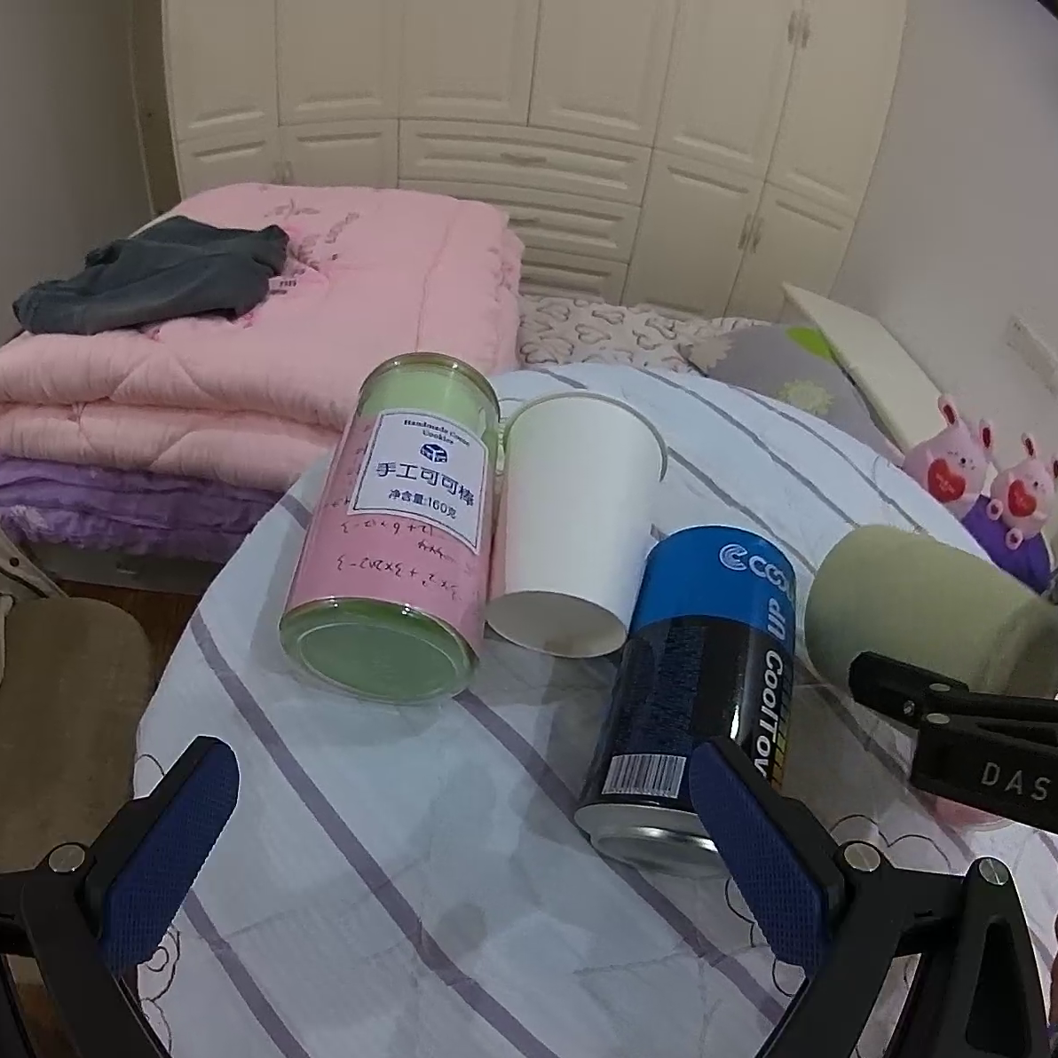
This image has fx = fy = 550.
How much is the width of the white paper cup? A rough figure will do.
6 centimeters
the green-bottomed pink-label jar, width
A rough figure will do.
6 centimeters
How far back from the lens is the blue-black metal can? A rough figure will do.
15 centimeters
Which has more distance from the camera: the white paper cup or the green-bottomed pink-label jar?
the white paper cup
What's the depth to the pink quilt located at (248, 398)? A rough figure will do.
64 centimeters
how long is the white paper cup actually, not in the image
A rough figure will do.
10 centimeters
